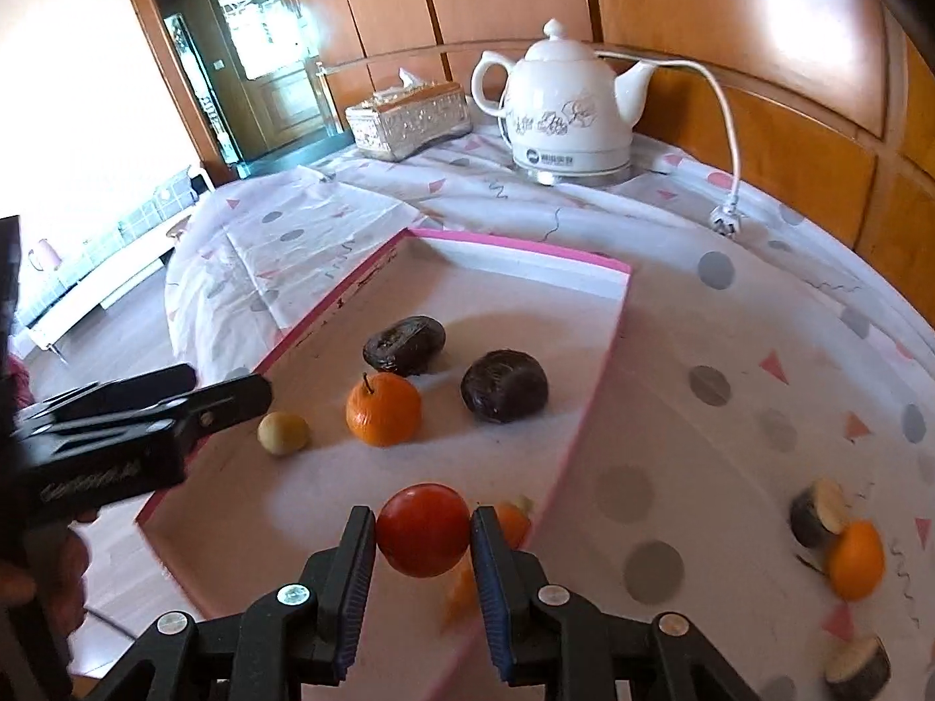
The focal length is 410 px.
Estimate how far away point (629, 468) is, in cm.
18.2
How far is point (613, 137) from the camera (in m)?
0.32
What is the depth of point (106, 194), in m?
1.60
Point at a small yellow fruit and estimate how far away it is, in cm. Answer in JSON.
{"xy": [282, 432], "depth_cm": 21.5}
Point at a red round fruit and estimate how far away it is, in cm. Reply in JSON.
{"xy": [424, 525], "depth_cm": 11.1}
